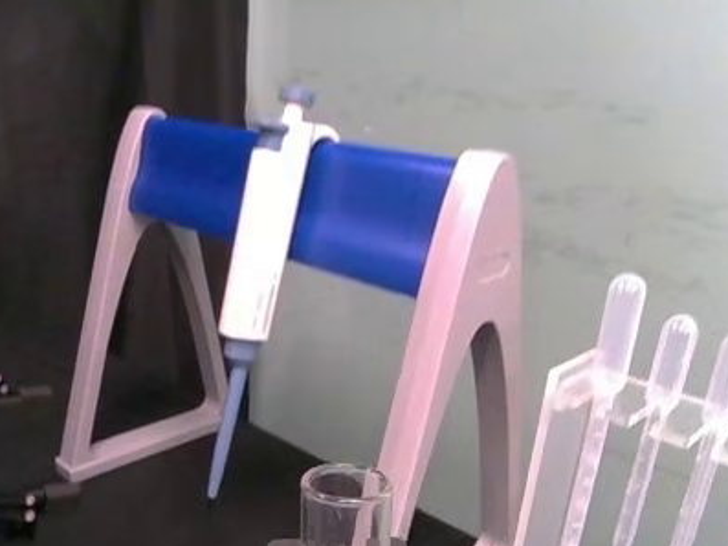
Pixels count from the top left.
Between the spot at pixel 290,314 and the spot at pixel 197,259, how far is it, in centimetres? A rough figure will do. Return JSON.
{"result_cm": 44}

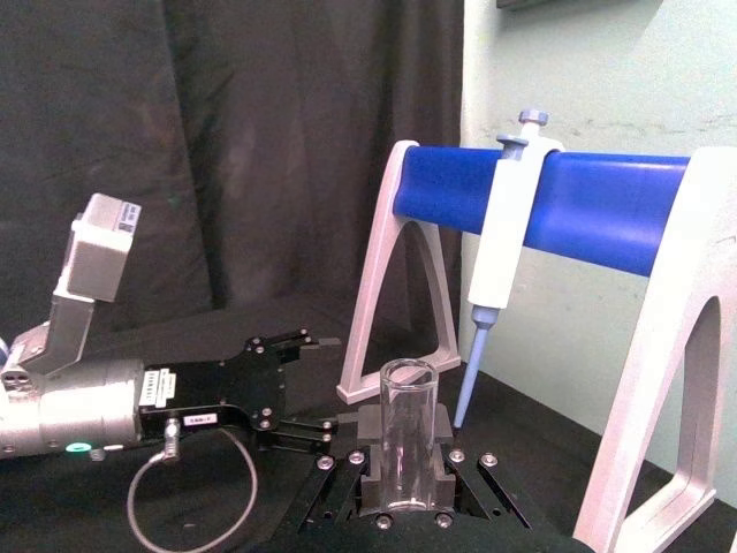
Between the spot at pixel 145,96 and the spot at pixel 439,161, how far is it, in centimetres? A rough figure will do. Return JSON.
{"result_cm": 43}

